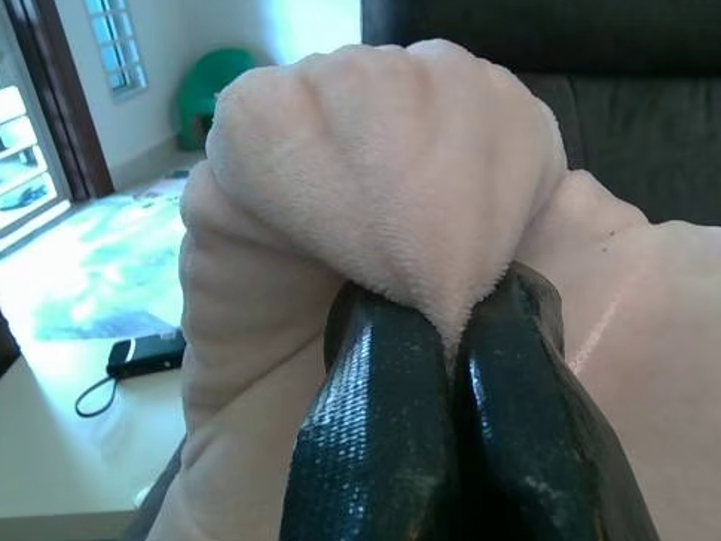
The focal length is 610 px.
Operator: Depth estimate for the spot at (302, 317), please. Give it in centimeters.
Robot: Roughly 11.1 centimeters.
Operator: Tell me how far into the scene the spot at (81, 436) sits, measured from the camera. Give it in centimeters.
Robot: It's about 82.2 centimeters away.
Operator: The spot at (663, 342) is how far from the spot at (637, 257)? Give it in centimeters.
Robot: roughly 2.1 centimeters
Operator: From the camera's point of view, is the spot at (668, 128) or the spot at (663, 342) farther away?
Robot: It would be the spot at (668, 128).
Operator: Camera-to-spot at (202, 260) range? Give it in centimeters.
Robot: Estimated at 10.9 centimeters.
Operator: Which is the more distant of the spot at (364, 190) and the spot at (637, 257)?
Robot: The spot at (637, 257) is more distant.
Operator: So how far is the spot at (202, 260) from the spot at (668, 128)? Give it in centimeters.
Robot: About 72.7 centimeters apart.
